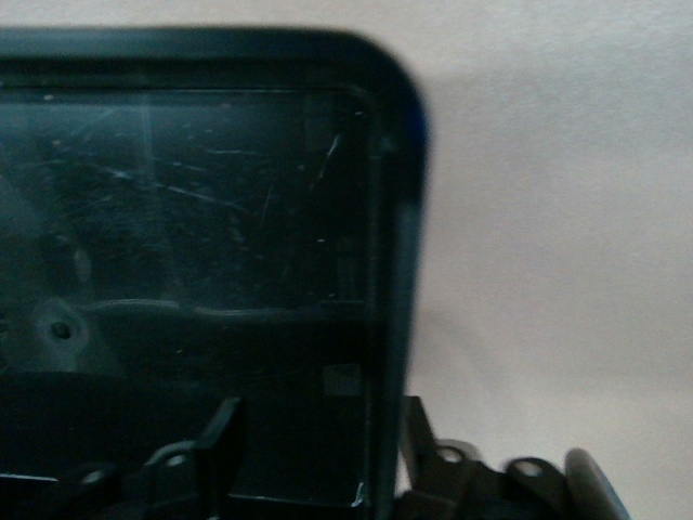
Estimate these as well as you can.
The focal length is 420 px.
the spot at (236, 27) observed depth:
5.3 inches
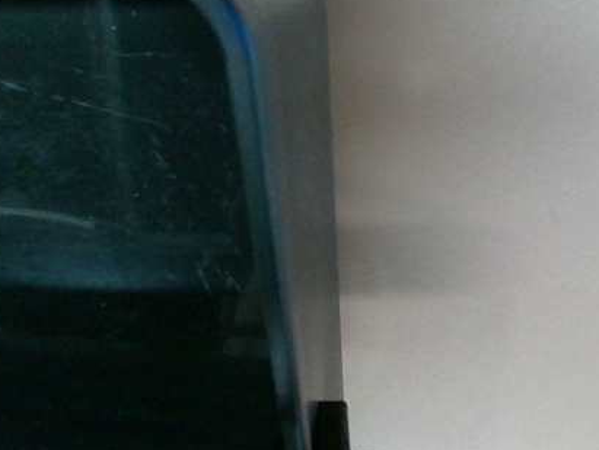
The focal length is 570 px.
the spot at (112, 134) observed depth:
8.1 inches
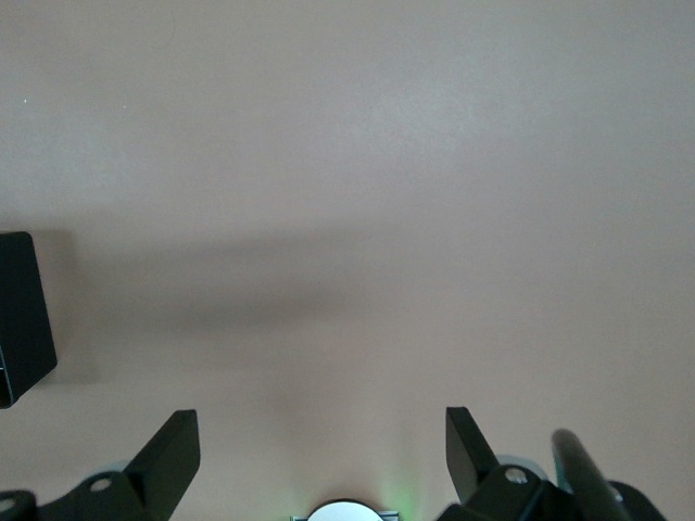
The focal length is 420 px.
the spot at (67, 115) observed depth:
22.9 inches
